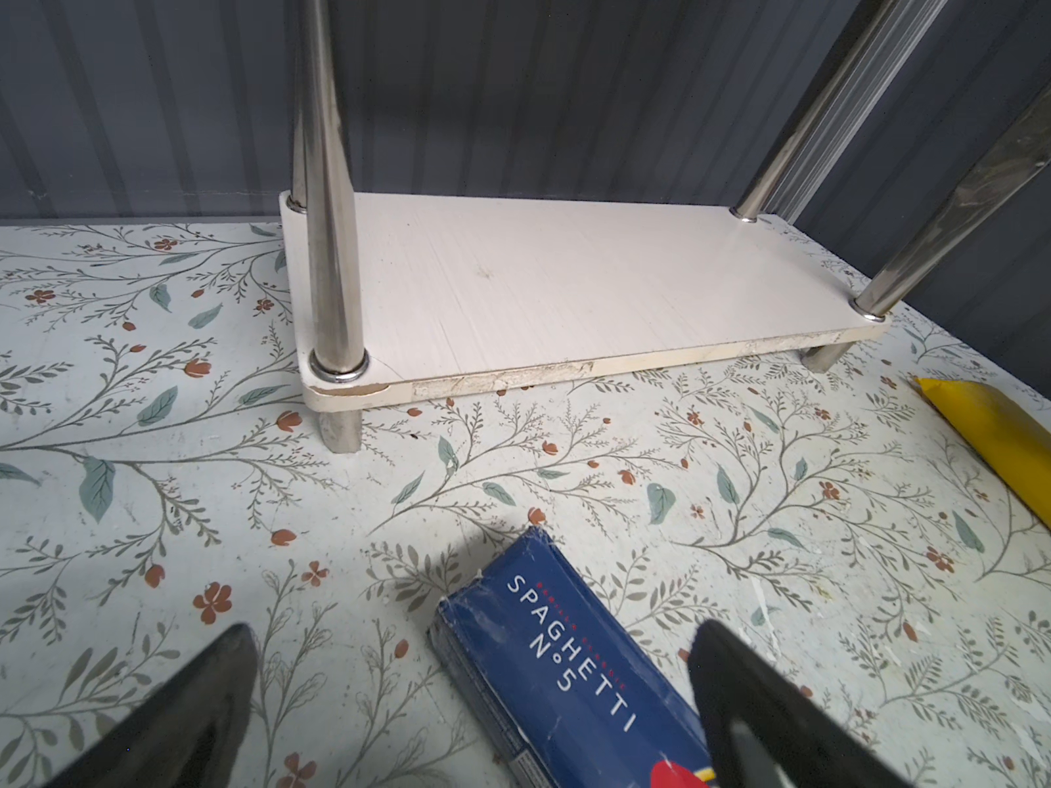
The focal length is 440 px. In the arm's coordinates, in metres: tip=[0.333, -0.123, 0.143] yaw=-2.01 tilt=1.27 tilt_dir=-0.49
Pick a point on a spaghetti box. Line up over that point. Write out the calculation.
Spaghetti box: at (584, 718)
Going straight down, the gripper lands at: (419, 762)
Offset right in the image ≈ 0.060 m
Offset up in the image ≈ 0.007 m
Image right, in the arm's axes = (cos(yaw), sin(yaw)) = (cos(-2.01), sin(-2.01)) = (-0.425, -0.905)
Image up, in the arm's axes = (-sin(yaw), cos(yaw)) = (0.905, -0.425)
Move = offset right × image right + offset up × image up = 0.060 × (-0.425, -0.905) + 0.007 × (0.905, -0.425) = (-0.019, -0.057) m
Target = tip + move = (0.333, -0.123) + (-0.019, -0.057) = (0.314, -0.180) m
Distance to move = √((-0.019)² + (-0.057)²) = 0.060 m
Lined up already (within 0.02 m)? 0.060 ≥ 0.02, so no
